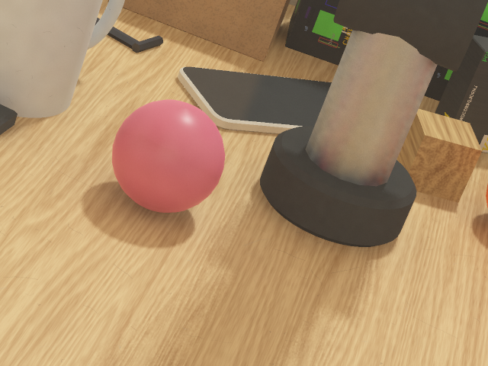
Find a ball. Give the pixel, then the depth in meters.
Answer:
(168, 155), 0.868 meters

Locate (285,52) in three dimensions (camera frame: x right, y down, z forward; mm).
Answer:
(33, -102, 1199)

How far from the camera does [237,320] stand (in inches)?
32.79

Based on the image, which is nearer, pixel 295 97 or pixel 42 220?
pixel 42 220

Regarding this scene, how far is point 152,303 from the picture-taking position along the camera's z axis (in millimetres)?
820

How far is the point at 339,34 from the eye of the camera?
1.201 m

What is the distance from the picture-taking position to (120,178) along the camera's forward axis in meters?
0.887

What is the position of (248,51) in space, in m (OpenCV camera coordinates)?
(0.004, -0.100, 1.165)

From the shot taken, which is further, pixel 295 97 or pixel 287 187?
pixel 295 97

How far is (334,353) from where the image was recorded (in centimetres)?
83.6

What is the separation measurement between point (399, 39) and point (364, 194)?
0.100 metres

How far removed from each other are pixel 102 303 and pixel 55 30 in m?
0.207

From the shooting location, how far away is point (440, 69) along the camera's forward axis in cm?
120.6

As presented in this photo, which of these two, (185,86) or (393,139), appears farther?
(185,86)

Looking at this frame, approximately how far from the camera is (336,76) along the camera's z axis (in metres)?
0.942

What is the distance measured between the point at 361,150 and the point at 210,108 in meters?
0.144

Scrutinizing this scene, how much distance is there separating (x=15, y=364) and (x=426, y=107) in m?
0.549

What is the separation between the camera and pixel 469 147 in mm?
1041
